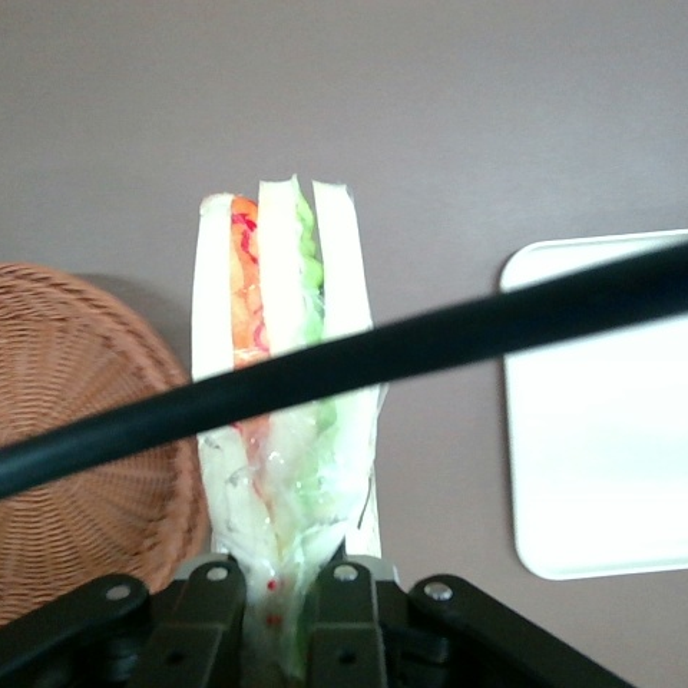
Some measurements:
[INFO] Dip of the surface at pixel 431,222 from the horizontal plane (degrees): 0
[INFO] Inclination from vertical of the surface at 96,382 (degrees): 89
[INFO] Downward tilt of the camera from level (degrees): 86
